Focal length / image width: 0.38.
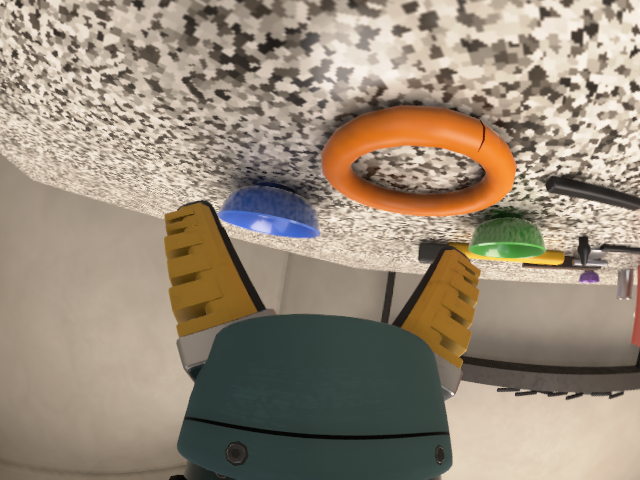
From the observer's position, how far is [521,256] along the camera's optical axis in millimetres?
168

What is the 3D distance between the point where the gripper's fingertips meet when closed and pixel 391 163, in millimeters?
60

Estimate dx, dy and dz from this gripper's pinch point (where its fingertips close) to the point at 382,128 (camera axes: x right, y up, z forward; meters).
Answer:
(0.019, 0.044, -0.041)

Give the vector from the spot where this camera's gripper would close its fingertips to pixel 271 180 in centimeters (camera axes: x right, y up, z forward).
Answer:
(-4.2, 5.1, 6.5)

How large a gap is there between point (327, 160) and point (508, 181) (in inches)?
3.38

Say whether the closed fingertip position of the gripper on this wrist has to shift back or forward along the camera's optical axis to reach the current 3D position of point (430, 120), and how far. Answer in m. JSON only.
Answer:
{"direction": "back", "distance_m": 0.049}

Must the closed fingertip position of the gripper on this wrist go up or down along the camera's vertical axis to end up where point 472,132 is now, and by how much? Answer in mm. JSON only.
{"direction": "up", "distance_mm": 42}

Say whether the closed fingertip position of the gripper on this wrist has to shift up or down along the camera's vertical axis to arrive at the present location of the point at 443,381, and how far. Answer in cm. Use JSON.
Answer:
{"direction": "down", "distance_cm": 3.4}

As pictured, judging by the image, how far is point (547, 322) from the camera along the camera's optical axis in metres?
0.903

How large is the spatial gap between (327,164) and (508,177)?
85 millimetres

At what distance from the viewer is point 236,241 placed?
194.1cm

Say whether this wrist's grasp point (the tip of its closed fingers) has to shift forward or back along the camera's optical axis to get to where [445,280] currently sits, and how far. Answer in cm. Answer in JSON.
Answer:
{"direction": "back", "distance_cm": 3.1}

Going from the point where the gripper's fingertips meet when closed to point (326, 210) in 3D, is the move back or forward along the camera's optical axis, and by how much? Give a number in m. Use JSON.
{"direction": "forward", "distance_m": 0.127}

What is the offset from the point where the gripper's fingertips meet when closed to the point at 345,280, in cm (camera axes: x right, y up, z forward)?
(20.1, -32.1, 178.8)

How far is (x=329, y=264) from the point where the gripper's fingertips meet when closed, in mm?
1939

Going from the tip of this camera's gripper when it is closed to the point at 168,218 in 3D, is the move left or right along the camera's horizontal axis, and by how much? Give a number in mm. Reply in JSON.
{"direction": "left", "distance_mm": 67}

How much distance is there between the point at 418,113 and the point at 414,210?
93 mm

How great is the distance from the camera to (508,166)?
75mm

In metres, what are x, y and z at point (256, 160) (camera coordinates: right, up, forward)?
(-0.042, 0.052, 0.149)

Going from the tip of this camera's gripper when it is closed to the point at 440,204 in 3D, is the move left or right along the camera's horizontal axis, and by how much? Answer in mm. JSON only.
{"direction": "right", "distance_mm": 75}
